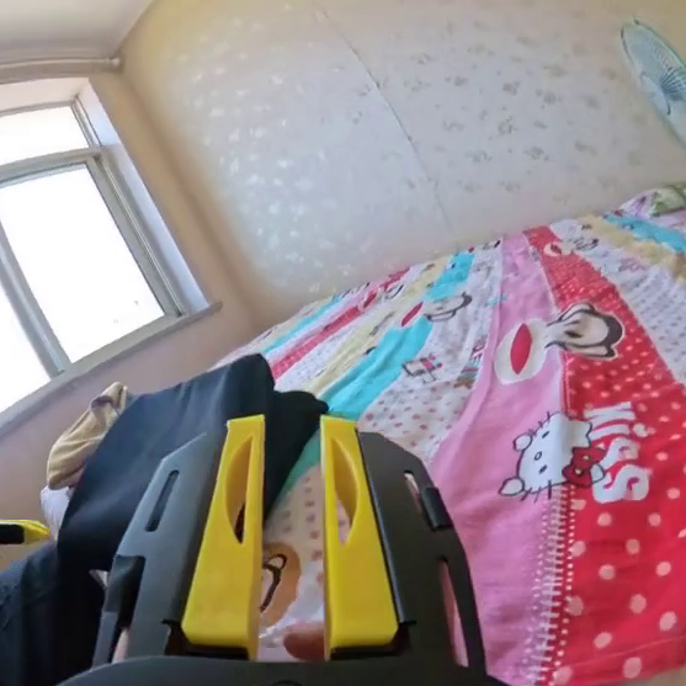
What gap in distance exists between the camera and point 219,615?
4.8 cm

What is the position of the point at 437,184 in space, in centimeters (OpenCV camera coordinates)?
(47.3, -78.6, 162.9)

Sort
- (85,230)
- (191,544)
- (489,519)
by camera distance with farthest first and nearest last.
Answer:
1. (85,230)
2. (489,519)
3. (191,544)

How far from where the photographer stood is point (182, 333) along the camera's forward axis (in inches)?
75.87

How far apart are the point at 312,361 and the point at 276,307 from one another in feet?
5.17

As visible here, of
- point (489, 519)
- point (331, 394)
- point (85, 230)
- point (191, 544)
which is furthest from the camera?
point (85, 230)

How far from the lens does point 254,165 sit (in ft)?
6.50

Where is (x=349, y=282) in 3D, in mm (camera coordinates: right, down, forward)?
(40, -353, 2041)

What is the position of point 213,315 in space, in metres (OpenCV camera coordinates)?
(-0.821, -0.198, 2.138)

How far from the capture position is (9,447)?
0.99 m

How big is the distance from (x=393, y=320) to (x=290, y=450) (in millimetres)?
534

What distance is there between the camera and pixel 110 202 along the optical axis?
1939 mm

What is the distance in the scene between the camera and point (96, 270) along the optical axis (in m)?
1.77

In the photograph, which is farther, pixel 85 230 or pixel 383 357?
pixel 85 230

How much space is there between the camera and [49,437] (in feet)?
3.77

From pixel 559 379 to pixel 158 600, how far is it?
0.35m

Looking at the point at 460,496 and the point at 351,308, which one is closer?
the point at 460,496

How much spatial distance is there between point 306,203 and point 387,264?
1.899 feet

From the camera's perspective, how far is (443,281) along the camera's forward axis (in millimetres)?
1174

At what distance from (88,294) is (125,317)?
27.0 centimetres

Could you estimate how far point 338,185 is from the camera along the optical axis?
1.84 m

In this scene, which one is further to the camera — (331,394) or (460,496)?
(331,394)

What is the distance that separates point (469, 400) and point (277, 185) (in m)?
1.95
